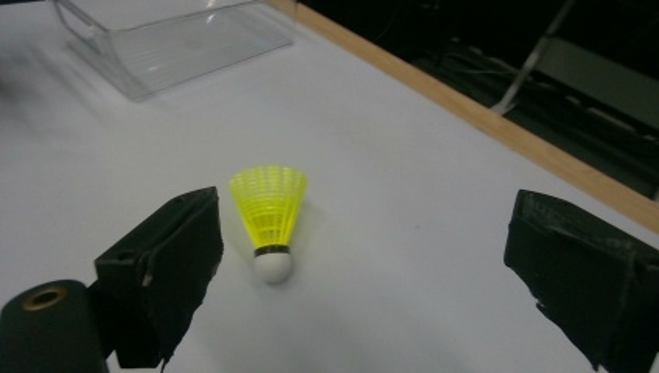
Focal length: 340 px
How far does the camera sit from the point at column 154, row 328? 2.5 inches
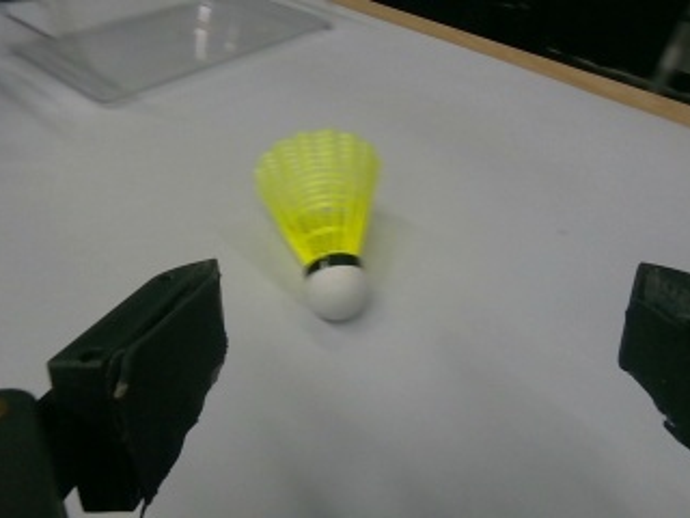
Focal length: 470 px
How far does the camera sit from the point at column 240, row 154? 12.2 inches
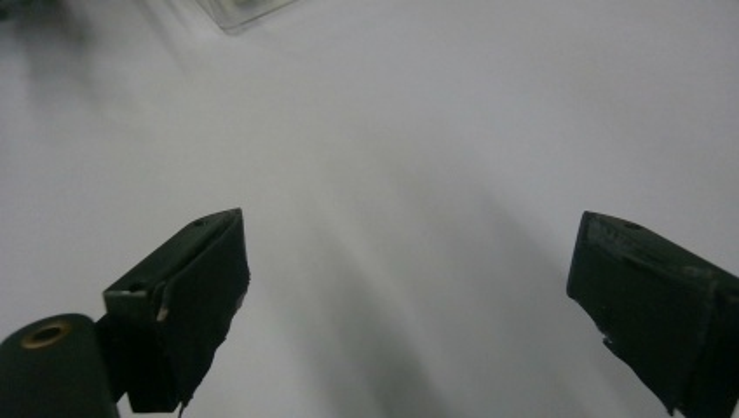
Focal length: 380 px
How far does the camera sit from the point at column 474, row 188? 7.7 inches
